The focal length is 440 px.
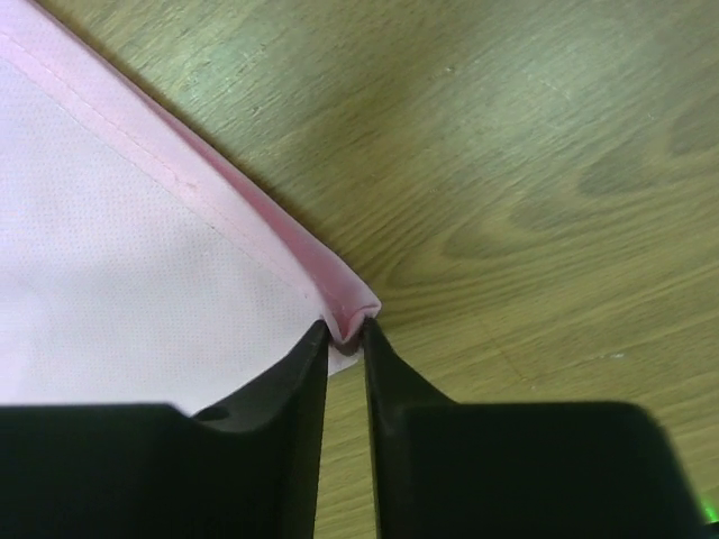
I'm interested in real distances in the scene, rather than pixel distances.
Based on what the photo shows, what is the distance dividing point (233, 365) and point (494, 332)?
0.307ft

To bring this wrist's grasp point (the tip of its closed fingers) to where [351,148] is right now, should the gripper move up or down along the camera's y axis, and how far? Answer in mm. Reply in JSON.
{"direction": "up", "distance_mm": 53}

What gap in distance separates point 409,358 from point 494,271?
0.146 feet

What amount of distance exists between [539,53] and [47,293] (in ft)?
0.537

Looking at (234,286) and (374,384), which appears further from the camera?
(234,286)

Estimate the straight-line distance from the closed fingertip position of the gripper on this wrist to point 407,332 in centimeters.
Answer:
2.2

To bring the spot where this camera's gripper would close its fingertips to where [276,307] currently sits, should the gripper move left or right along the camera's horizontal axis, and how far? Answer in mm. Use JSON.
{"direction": "left", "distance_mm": 22}

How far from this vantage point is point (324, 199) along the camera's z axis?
128 mm

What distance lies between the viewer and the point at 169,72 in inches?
4.38

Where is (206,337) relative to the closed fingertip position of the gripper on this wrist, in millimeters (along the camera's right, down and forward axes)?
(-48, 3, 4)

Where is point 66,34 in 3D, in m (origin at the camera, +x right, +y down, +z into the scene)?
(-0.072, -0.058, 0.107)

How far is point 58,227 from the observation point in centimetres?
13.1

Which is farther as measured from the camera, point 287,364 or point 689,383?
point 689,383

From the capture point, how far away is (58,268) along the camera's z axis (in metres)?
0.138

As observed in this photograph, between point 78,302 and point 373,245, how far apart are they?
101 mm

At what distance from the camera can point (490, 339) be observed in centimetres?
15.1

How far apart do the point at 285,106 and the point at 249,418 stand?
8.0cm

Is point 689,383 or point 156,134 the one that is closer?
point 156,134

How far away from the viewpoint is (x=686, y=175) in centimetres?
11.9

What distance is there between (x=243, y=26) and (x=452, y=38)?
0.165 ft

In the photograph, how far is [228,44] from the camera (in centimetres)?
10.7

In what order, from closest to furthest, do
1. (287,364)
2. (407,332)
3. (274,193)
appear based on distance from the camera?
(287,364) → (274,193) → (407,332)

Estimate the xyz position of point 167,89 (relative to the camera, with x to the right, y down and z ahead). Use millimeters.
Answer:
(-51, -47, 114)

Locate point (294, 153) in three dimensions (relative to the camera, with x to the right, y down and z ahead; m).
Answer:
(-0.019, -0.033, 0.121)

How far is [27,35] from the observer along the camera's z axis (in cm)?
10.6

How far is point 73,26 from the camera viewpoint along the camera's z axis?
0.351ft

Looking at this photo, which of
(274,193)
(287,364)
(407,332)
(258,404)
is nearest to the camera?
(258,404)
